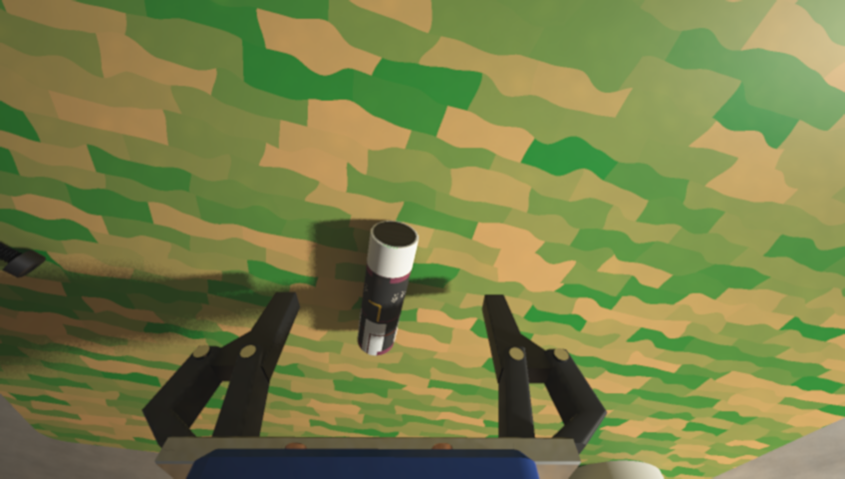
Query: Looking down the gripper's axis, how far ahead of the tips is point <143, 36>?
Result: 1.7 cm
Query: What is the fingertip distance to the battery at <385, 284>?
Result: 1.4 cm
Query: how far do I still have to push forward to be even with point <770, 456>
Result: 0.8 cm
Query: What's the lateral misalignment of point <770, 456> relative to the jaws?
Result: 29.6 cm right
